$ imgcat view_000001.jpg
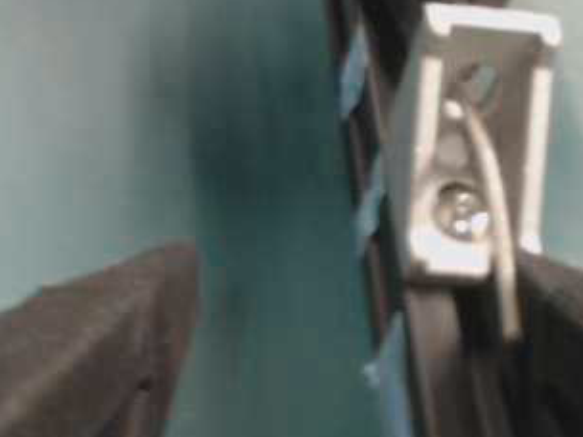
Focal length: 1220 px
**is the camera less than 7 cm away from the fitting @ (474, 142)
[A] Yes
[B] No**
[B]

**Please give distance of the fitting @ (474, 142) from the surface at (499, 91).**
1 cm.

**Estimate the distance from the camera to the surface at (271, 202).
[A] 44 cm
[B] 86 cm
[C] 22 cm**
[C]

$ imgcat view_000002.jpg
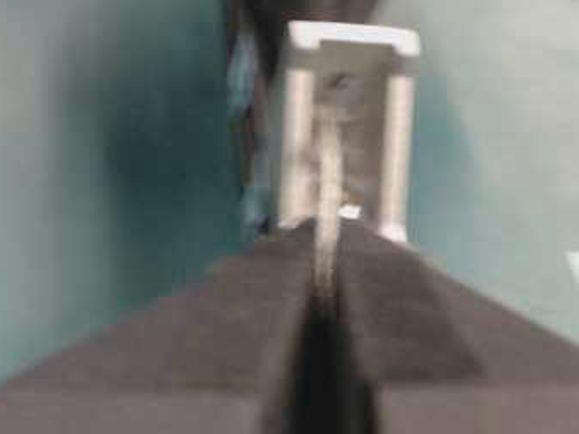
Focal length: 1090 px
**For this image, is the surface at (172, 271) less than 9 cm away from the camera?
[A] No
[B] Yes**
[A]

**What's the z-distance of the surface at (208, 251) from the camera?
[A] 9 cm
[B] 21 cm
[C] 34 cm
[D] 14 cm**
[B]

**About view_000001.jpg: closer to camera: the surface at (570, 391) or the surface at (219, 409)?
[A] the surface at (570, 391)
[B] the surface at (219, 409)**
[A]

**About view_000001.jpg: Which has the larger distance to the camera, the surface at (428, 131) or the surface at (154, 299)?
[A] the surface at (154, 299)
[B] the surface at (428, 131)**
[B]

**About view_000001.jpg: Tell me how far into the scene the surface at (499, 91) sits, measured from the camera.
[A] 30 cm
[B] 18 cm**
[B]

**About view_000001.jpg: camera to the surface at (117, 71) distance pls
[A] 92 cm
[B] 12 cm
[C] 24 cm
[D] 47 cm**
[C]

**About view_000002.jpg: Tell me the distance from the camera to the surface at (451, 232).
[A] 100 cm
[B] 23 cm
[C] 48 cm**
[B]

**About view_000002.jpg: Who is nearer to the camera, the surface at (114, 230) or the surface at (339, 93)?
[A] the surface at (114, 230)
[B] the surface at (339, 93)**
[B]

